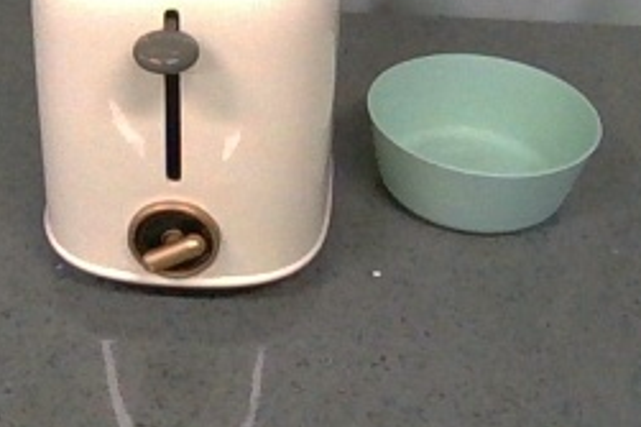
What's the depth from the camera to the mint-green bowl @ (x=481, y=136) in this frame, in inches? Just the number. 22.5
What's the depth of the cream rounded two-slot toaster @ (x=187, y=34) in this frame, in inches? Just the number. 14.9
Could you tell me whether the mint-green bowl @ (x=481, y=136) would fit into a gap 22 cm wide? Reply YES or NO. YES.
